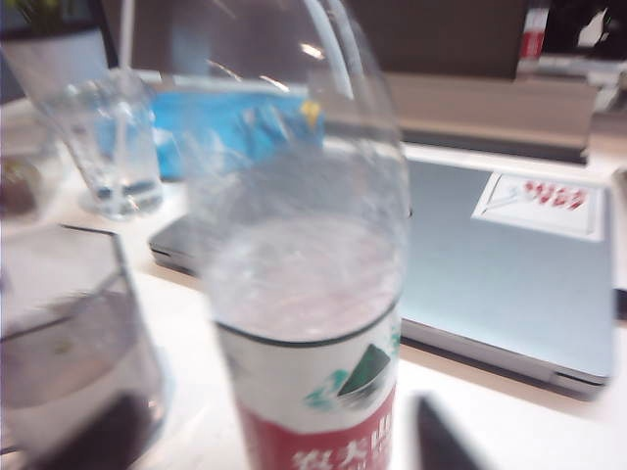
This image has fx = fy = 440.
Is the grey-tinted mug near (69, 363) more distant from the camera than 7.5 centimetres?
yes
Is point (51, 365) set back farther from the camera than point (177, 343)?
no
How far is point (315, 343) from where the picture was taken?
~11.6 centimetres
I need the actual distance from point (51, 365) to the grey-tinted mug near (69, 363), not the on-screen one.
~0.6 centimetres
